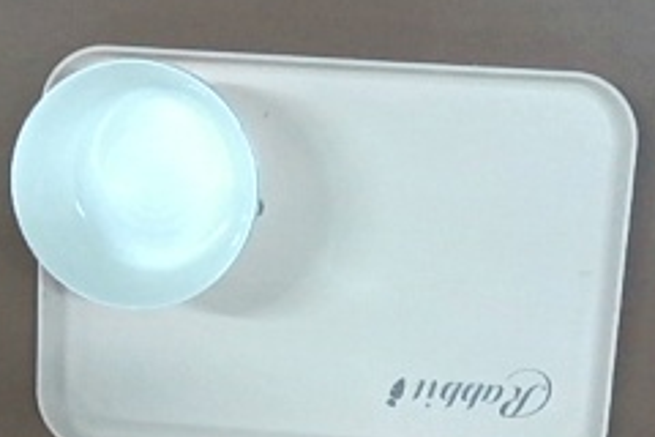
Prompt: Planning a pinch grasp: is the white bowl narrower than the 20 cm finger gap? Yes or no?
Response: Yes.

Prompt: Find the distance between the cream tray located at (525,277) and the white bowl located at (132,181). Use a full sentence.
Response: The estimated distance from the white bowl to the cream tray is 21.0 cm.

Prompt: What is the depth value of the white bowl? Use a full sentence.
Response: The distance from the camera to the white bowl is 54.3 cm.

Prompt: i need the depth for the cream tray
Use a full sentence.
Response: From where the picture was taken, the cream tray is about 55.5 cm away.

